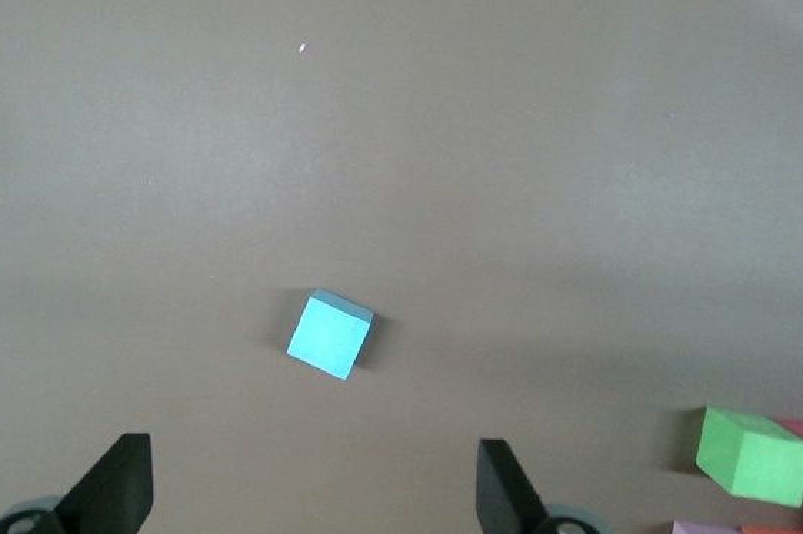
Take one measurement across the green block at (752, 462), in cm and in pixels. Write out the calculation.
Real span ~ 7.8 cm
Endpoints: (746, 498), (761, 418)
Span in pixels = sqrt((761 - 746)**2 + (498 - 418)**2) = 81 px
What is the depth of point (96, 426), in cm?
60.1
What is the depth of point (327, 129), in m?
0.551
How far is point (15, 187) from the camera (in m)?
0.583
